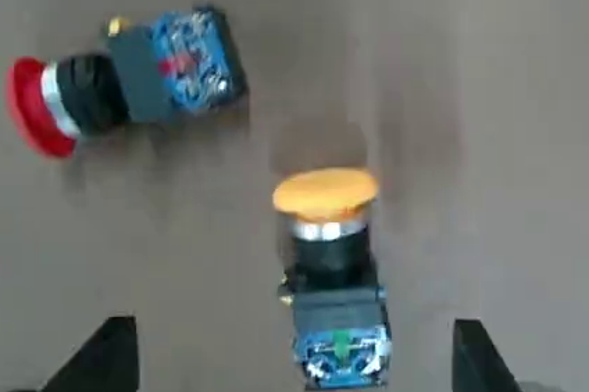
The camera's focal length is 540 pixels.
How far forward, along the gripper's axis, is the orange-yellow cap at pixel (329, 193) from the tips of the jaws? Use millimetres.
32
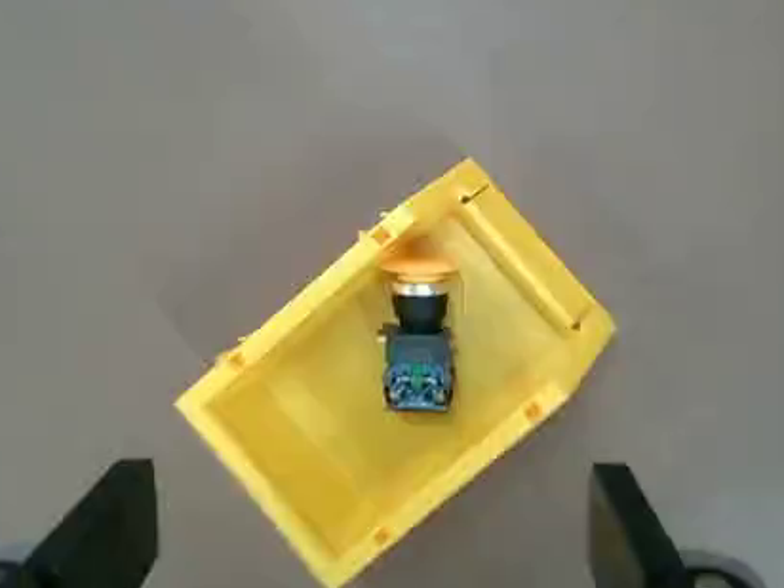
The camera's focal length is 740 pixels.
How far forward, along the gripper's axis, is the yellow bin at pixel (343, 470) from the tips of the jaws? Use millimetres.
238
